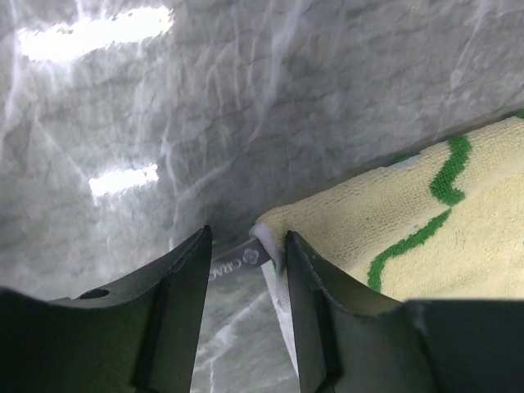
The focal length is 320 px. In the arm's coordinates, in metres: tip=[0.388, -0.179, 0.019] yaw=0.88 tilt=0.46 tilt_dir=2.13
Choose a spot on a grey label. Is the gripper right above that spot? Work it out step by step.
Grey label: at (250, 255)
Where the gripper would land: (247, 231)
Offset right in the image ≈ 0.001 m
Offset up in the image ≈ -0.012 m
Image right, in the arm's axes = (cos(yaw), sin(yaw)) = (cos(0.88), sin(0.88)) = (0.637, 0.771)
Image up, in the arm's axes = (-sin(yaw), cos(yaw)) = (-0.771, 0.637)
Move = offset right × image right + offset up × image up = 0.001 × (0.637, 0.771) + (-0.012) × (-0.771, 0.637) = (0.010, -0.007) m
Goal = tip + move = (0.388, -0.179) + (0.010, -0.007) = (0.398, -0.186) m
Distance to move = √(0.010² + (-0.007)²) = 0.012 m
Lined up (within 0.02 m)? 0.012 < 0.02, so yes
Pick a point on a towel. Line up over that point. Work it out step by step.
Towel: at (428, 225)
Where the gripper would land: (247, 231)
Offset right in the image ≈ 0.092 m
Offset up in the image ≈ -0.001 m
Image right, in the arm's axes = (cos(yaw), sin(yaw)) = (cos(0.88), sin(0.88)) = (0.637, 0.771)
Image up, in the arm's axes = (-sin(yaw), cos(yaw)) = (-0.771, 0.637)
Move = offset right × image right + offset up × image up = 0.092 × (0.637, 0.771) + (-0.001) × (-0.771, 0.637) = (0.059, 0.070) m
Goal = tip + move = (0.388, -0.179) + (0.059, 0.070) = (0.447, -0.109) m
Distance to move = √(0.059² + 0.070²) = 0.092 m
Lined up before the move (within 0.02 m)? 0.092 ≥ 0.02, so no
